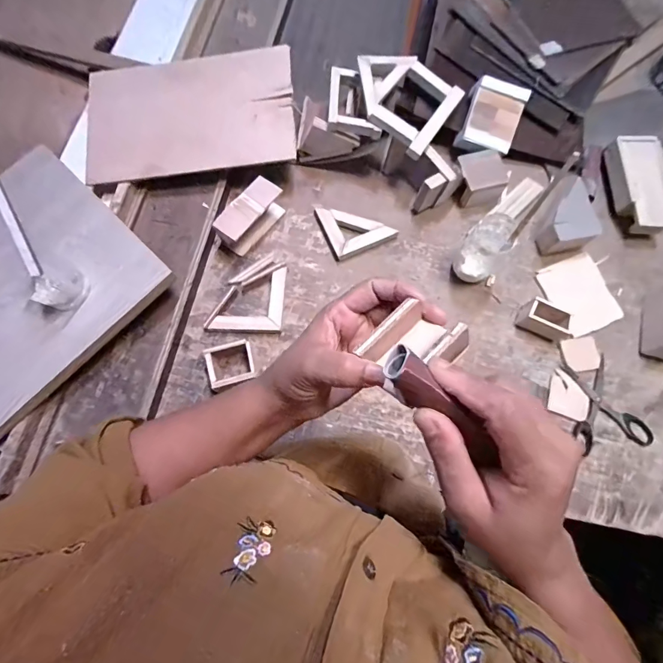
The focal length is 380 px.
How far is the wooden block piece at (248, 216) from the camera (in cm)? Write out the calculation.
Opposite edges: (223, 242), (279, 187)
Actual size ≈ 12.4 cm
Apparent size = √((279 − 223)² + (242 − 187)²) = 78 px
Distance = focal length × actual size / apparent size = 380 × 12.4 / 78 = 60.4 cm
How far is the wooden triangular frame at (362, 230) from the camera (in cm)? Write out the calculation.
Opposite edges: (322, 231), (398, 231)
Actual size ≈ 12.4 cm
Apparent size = 398 − 322 = 76 px
Distance = focal length × actual size / apparent size = 380 × 12.4 / 76 = 62.0 cm
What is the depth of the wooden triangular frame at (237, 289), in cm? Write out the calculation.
Opposite edges: (204, 324), (282, 324)
Actual size ≈ 11.9 cm
Apparent size = 282 − 204 = 78 px
Distance = focal length × actual size / apparent size = 380 × 11.9 / 78 = 58.0 cm
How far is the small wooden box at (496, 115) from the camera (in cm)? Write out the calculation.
Opposite edges: (495, 77), (470, 152)
Actual size ≈ 12.6 cm
Apparent size = √((495 − 470)² + (152 − 77)²) = 79 px
Distance = focal length × actual size / apparent size = 380 × 12.6 / 79 = 60.6 cm
